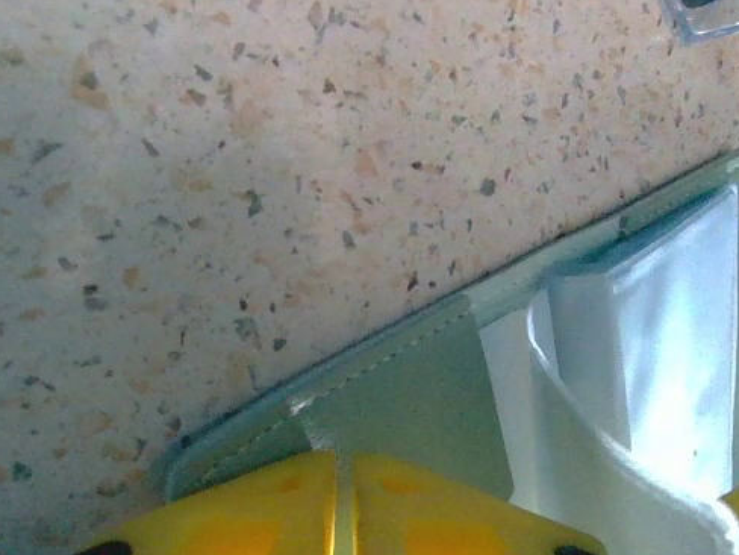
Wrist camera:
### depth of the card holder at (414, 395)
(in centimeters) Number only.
10.2

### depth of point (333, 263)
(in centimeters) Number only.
9.1

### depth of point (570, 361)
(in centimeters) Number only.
12.3

